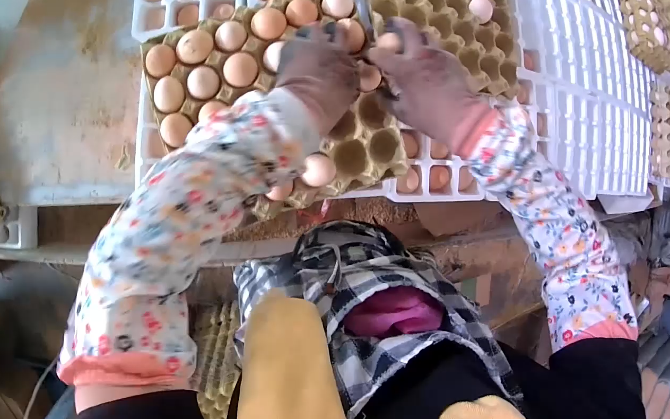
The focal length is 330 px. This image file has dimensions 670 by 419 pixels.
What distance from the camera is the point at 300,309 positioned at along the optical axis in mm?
249

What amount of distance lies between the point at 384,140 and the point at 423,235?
0.960ft

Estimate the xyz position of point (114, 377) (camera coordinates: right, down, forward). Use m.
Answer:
(-0.119, 0.098, 0.133)

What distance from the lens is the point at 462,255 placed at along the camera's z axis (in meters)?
1.56

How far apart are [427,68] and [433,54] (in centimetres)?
2.3

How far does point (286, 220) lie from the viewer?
699 millimetres

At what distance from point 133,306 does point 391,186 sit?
0.41 m

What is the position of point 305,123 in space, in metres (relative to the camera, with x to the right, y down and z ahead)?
(-0.024, -0.072, 0.266)

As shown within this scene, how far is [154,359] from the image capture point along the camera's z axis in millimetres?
151

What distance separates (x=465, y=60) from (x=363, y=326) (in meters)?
0.41

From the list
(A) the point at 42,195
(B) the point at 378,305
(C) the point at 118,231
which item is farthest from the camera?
(A) the point at 42,195

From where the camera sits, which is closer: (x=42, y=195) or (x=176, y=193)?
(x=176, y=193)

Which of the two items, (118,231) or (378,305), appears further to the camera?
(378,305)

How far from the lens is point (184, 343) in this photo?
0.18 metres

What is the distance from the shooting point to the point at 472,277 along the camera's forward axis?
1518 mm

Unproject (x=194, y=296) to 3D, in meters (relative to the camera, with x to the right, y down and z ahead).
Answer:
(-0.567, 0.367, 1.218)

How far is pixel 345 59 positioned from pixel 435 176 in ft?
0.95

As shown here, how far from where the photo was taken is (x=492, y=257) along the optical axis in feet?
5.37

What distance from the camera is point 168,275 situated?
0.630 ft

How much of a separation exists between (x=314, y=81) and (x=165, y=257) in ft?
0.64

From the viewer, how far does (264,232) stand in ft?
2.23

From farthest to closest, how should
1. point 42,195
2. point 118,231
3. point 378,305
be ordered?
point 42,195
point 378,305
point 118,231
